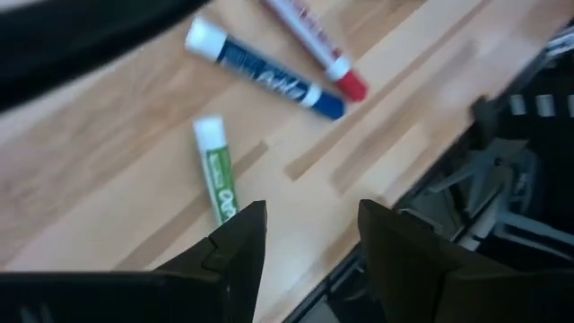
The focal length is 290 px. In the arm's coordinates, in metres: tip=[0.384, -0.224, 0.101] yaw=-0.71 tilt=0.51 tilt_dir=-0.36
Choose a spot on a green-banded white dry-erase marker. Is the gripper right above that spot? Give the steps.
Green-banded white dry-erase marker: at (215, 170)
Spot straight below the gripper: (231, 167)
Offset right in the image ~ -0.015 m
Offset up in the image ~ 0.002 m
Image right, in the arm's axes = (cos(yaw), sin(yaw)) = (cos(-0.71), sin(-0.71)) = (0.758, -0.652)
Image up, in the arm's axes = (-sin(yaw), cos(yaw)) = (0.652, 0.758)
Move = offset right * image right + offset up * image up = -0.015 * (0.758, -0.652) + 0.002 * (0.652, 0.758) = (-0.010, 0.011) m
Target = tip + move = (0.384, -0.224) + (-0.010, 0.011) = (0.374, -0.213) m
Distance to move = sqrt((-0.010)**2 + 0.011**2) = 0.015 m
Lined up (within 0.02 m)? 0.015 < 0.02, so yes
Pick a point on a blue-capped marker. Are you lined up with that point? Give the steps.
Blue-capped marker: at (268, 80)
Spot straight below the gripper: (231, 167)
Offset right in the image ~ 0.021 m
Offset up in the image ~ 0.058 m
Image right, in the arm's axes = (cos(yaw), sin(yaw)) = (cos(-0.71), sin(-0.71)) = (0.758, -0.652)
Image up, in the arm's axes = (-sin(yaw), cos(yaw)) = (0.652, 0.758)
Move = offset right * image right + offset up * image up = 0.021 * (0.758, -0.652) + 0.058 * (0.652, 0.758) = (0.054, 0.030) m
Target = tip + move = (0.384, -0.224) + (0.054, 0.030) = (0.438, -0.194) m
Distance to move = sqrt(0.054**2 + 0.030**2) = 0.062 m
Lined up (within 0.02 m)? 0.062 >= 0.02, so no
